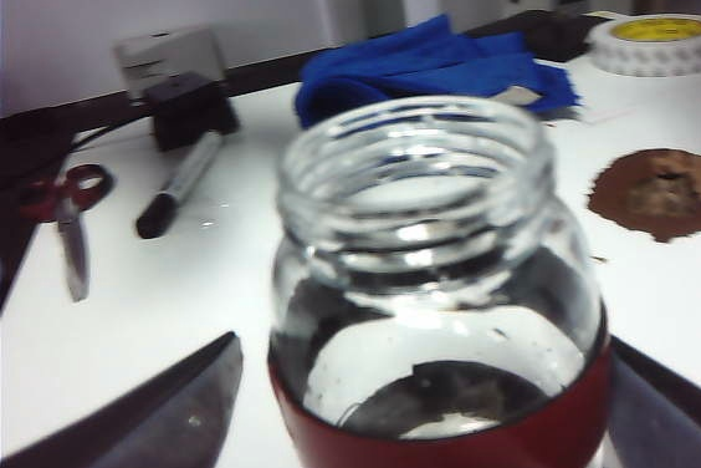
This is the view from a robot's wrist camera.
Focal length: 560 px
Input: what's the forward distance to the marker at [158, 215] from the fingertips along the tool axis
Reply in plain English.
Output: In the gripper's forward direction, the gap from the tips to the marker at [158, 215] measures 222 mm.
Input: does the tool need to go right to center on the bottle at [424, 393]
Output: yep
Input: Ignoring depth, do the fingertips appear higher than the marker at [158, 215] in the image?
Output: Nope.
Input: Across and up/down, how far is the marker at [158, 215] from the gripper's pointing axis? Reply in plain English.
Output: To center the marker at [158, 215] on the tool axis, the gripper moves 145 mm to the left and 108 mm down.
